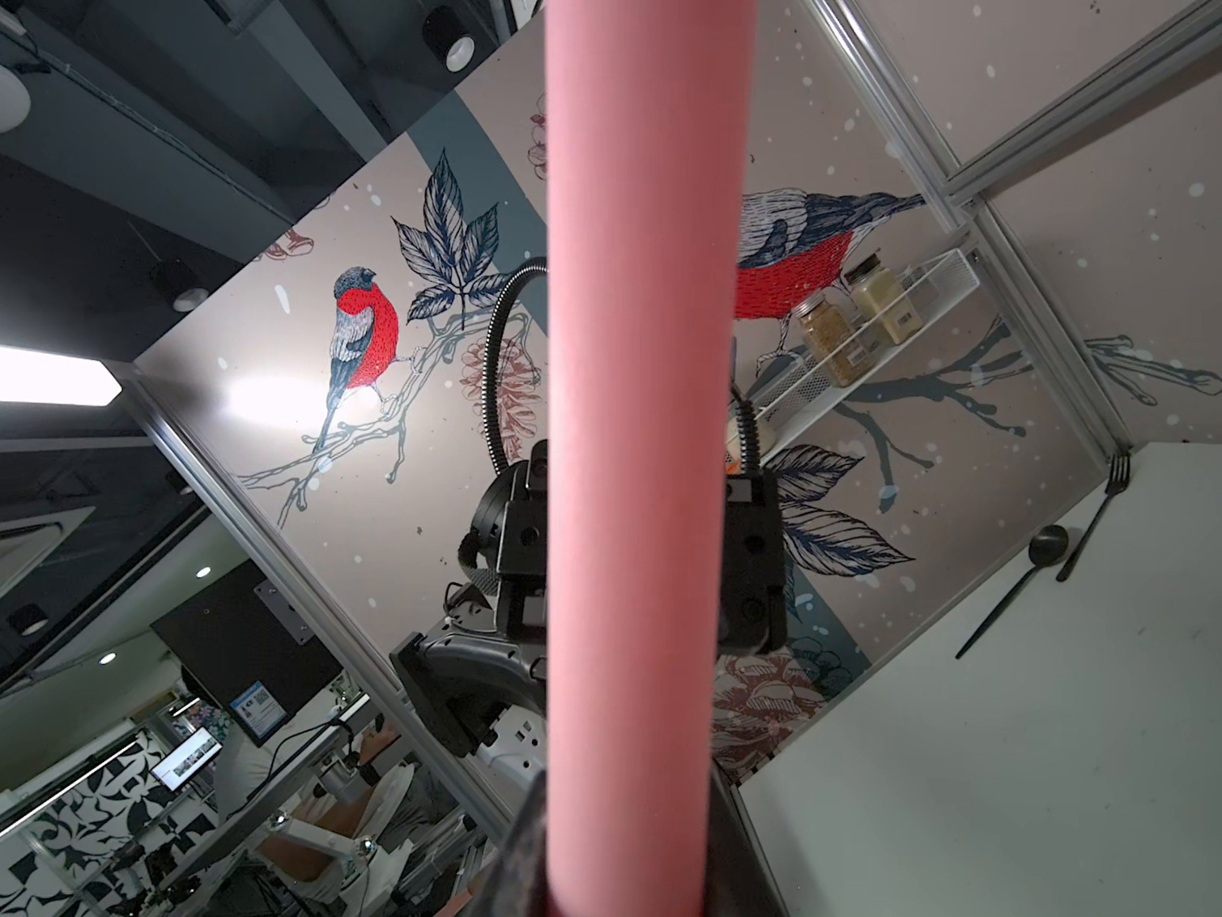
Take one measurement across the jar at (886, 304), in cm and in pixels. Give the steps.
Physical span ≈ 10.4 cm
Edges: (857, 266), (910, 335)
Span in the image = √((910 - 857)² + (335 - 266)²) = 87 px
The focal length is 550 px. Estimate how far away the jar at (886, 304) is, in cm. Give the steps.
Distance from the camera = focal length × physical span / span in the image = 550 × 10.4 / 87 = 65.7 cm
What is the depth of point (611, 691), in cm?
6.6
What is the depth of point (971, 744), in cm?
56.2
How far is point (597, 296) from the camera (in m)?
0.06
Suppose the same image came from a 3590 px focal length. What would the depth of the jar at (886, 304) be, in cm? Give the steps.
Distance from the camera = focal length × physical span / span in the image = 3590 × 10.4 / 87 = 429.1 cm
